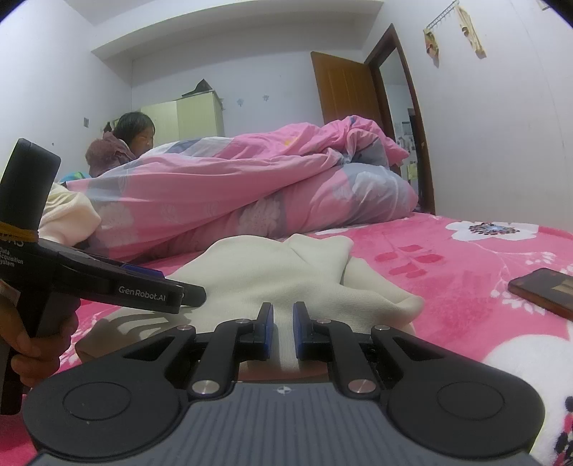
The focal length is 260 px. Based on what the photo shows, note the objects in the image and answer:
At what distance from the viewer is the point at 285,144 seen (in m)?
0.76

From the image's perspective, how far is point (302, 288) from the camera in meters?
0.17

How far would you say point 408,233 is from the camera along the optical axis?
1.902 ft

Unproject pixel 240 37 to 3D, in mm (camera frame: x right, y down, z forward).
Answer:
(-477, -2330, 2287)

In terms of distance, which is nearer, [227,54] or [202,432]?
[202,432]

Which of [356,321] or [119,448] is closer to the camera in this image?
[119,448]

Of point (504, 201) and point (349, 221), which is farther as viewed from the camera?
point (504, 201)

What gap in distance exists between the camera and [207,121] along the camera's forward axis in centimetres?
212.7

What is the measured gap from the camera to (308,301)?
0.16 meters

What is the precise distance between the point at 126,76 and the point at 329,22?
2.42m

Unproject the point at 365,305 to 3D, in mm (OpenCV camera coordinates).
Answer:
(43, 31, 136)

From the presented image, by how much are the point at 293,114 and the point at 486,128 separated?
189.3cm

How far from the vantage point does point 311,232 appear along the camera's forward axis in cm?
76.5

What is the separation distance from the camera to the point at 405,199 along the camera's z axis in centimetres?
79.4

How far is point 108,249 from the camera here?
1.962ft

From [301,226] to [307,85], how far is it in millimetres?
2359

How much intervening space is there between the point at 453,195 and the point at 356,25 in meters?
2.30
